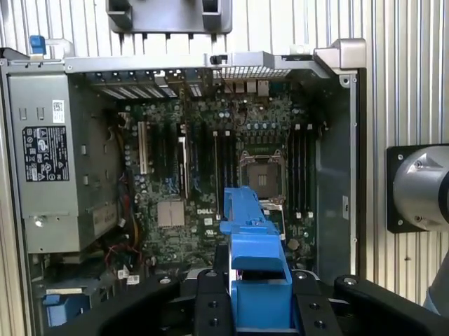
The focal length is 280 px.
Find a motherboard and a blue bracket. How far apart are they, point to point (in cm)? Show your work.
Motherboard: pixel (167, 154), depth ≈ 47.5 cm
Blue bracket: pixel (261, 301), depth ≈ 10.4 cm
Offset in the image plane ≈ 13.6 cm
Depth offset = 47.5 - 10.4 = 37.1 cm
Straight-line distance = sqrt(offset in the image plane^2 + depth offset^2) = sqrt(13.6^2 + 37.1^2) = 39.5 cm
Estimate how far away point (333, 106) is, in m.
0.399
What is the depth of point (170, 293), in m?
0.105
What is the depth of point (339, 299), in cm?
11.1
